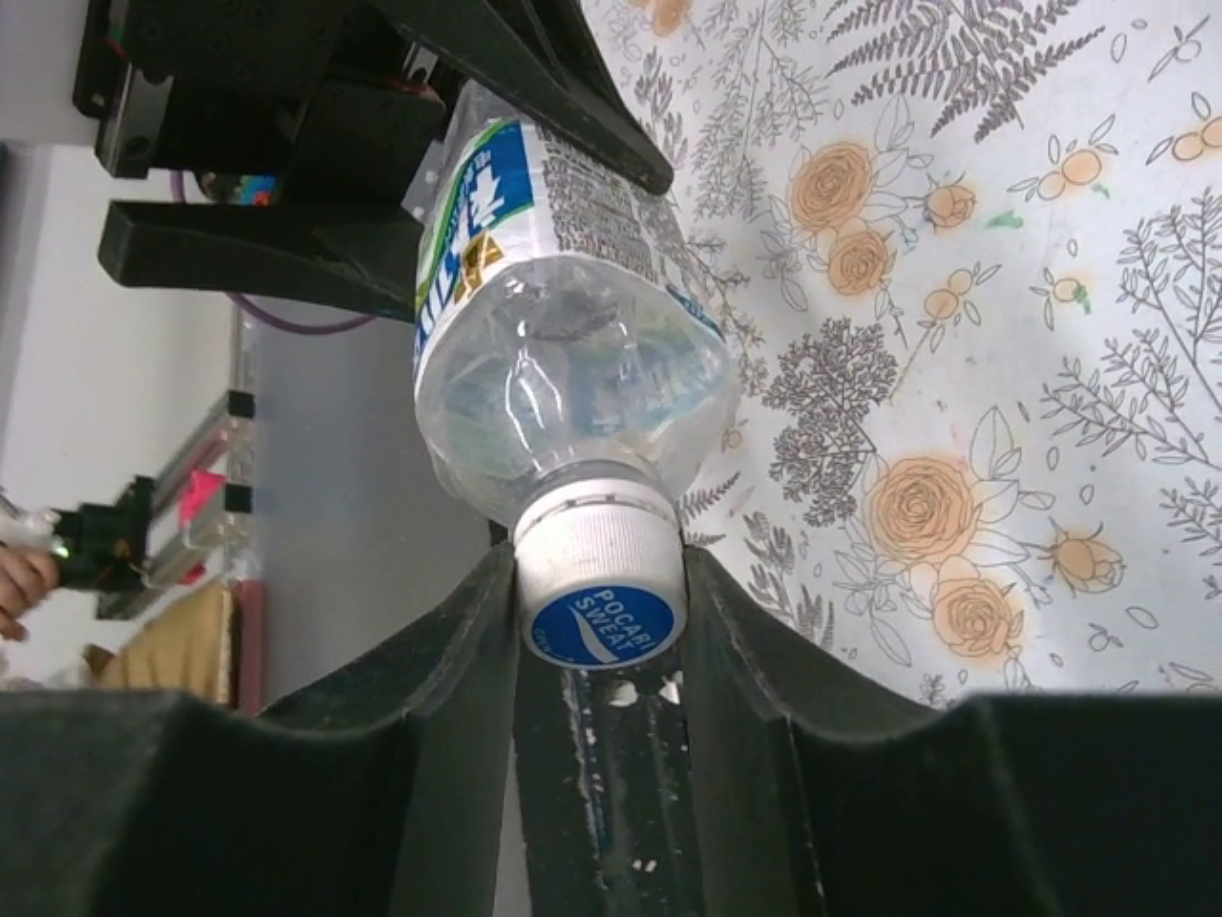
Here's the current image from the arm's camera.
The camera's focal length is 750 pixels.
**Compared to 4 inches, is the bottle wider? Format: JSON**
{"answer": false}

